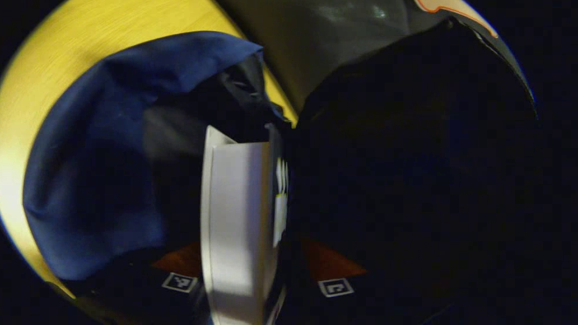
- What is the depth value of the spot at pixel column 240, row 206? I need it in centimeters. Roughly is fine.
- 7 cm
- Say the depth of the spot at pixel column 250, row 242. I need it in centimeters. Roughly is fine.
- 7 cm
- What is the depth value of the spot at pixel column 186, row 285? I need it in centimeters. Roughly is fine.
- 6 cm
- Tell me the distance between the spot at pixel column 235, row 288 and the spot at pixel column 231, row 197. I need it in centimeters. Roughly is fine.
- 5 cm
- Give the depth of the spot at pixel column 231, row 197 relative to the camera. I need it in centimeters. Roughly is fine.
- 7 cm
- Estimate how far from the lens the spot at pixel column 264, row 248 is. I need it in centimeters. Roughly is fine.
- 7 cm
